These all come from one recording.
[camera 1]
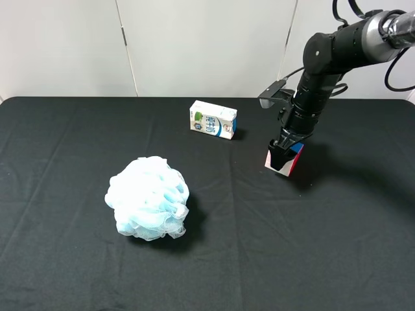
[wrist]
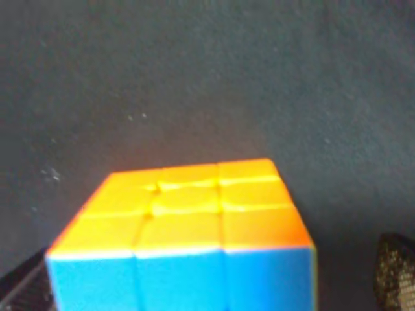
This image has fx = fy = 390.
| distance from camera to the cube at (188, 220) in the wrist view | 9.6 cm |
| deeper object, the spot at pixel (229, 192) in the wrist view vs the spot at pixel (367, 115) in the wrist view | the spot at pixel (367, 115) in the wrist view |
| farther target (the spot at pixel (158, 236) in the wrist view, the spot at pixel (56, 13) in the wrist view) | the spot at pixel (56, 13) in the wrist view |
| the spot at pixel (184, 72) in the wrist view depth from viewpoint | 12.9 cm |
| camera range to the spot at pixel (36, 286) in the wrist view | 9.4 cm |
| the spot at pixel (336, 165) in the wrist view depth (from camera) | 13.9 cm |
